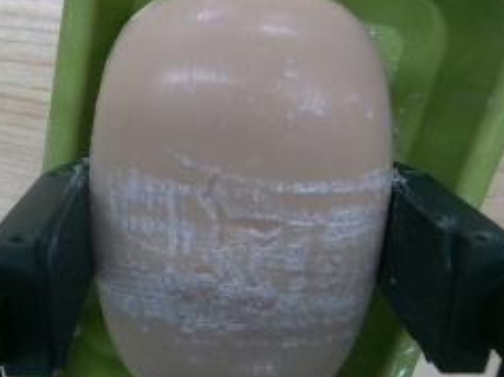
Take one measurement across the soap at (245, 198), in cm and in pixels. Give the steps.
Actual span ≈ 5.1 cm
Opposite edges: (92, 198), (388, 198)
Span in pixels = 388 − 92 = 296 px
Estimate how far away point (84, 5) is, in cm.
9.1
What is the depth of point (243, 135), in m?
0.069
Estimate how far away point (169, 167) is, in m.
0.072
